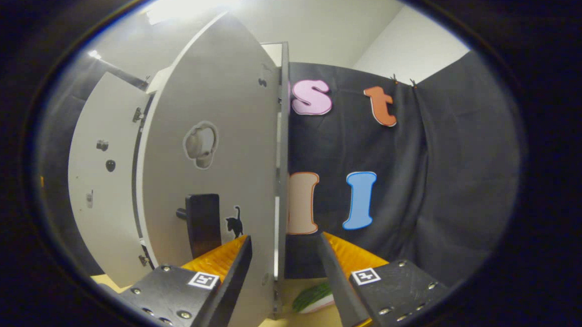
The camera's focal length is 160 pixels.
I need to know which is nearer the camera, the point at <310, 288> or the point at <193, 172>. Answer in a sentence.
I'd say the point at <193, 172>.
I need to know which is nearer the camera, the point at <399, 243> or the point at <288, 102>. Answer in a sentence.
I'd say the point at <288, 102>.
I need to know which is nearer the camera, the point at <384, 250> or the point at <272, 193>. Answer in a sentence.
I'd say the point at <272, 193>.
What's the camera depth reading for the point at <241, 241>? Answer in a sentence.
It's about 122 mm away.
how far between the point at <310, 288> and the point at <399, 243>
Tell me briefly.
About 589 mm, straight-line.
